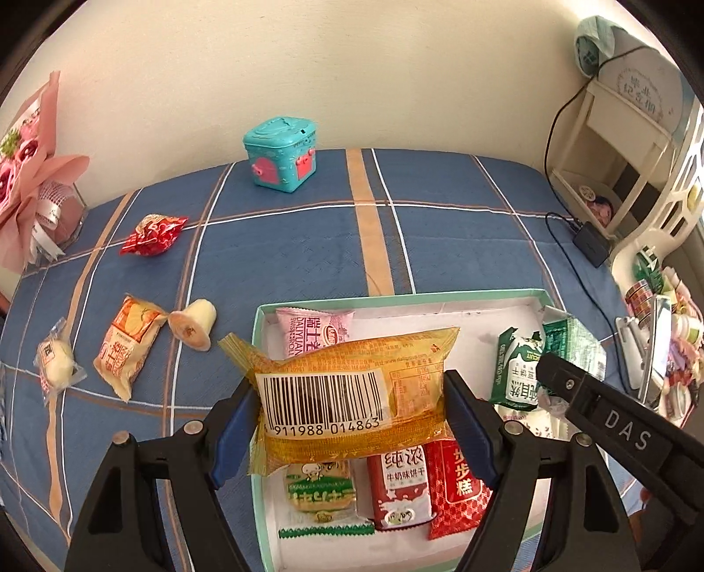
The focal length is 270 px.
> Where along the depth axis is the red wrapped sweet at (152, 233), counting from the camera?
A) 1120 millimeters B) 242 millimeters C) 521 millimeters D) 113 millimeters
B
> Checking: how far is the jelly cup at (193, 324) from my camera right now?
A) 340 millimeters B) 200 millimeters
B
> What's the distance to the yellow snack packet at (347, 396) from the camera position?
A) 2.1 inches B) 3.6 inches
B
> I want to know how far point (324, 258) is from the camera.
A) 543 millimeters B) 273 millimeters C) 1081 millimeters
B
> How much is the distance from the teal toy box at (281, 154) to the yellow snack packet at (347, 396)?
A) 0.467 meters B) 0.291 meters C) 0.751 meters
B
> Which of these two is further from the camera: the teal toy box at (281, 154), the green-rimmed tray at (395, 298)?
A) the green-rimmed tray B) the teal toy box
B
